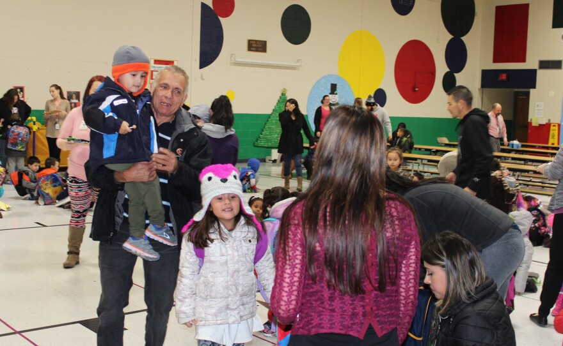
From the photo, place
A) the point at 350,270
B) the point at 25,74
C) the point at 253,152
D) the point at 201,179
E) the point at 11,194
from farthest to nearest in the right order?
the point at 253,152 > the point at 25,74 > the point at 11,194 > the point at 201,179 > the point at 350,270

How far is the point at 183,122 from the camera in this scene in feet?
9.34

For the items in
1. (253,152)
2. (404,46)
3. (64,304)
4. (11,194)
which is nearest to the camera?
(64,304)

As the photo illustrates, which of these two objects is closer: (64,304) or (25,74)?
(64,304)

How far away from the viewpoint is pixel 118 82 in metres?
2.85

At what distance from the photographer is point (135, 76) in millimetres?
2842

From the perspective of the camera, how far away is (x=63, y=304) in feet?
15.3

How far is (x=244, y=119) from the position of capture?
15023mm

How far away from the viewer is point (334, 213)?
1.71 meters

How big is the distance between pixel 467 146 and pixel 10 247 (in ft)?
15.3

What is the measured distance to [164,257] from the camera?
2.83 metres

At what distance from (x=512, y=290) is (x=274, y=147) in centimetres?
1160

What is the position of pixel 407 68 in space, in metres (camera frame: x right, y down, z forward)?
(3.88, -3.21, 18.67)

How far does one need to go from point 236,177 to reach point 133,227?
512 millimetres

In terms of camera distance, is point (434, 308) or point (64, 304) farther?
point (64, 304)

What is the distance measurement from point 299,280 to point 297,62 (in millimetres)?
14546

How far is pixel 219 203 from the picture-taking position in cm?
270

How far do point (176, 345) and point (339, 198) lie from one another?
8.75 feet

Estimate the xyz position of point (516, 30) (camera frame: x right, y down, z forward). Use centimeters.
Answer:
(762, -463, 1969)

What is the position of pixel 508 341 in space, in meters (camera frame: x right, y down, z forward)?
(0.92, 0.68, 2.45)

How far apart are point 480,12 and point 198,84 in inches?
447

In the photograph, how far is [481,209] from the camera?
290cm

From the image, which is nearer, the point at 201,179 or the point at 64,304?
the point at 201,179
